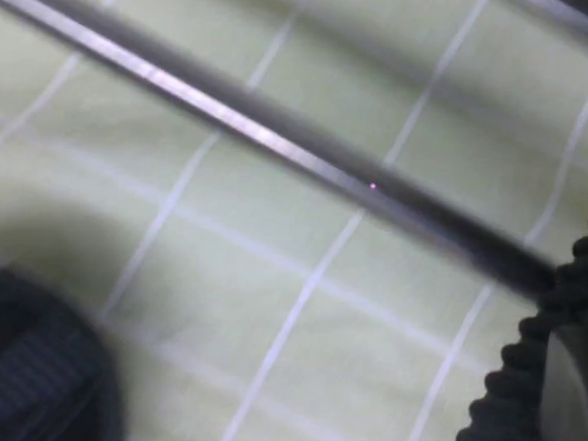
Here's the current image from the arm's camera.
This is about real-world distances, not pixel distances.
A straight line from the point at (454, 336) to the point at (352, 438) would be 4.1 centimeters long.
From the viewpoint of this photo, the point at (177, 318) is 21.0 centimeters away.
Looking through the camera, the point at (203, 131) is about 21.6 centimeters away.
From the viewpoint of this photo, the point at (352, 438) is 21.2 centimeters away.
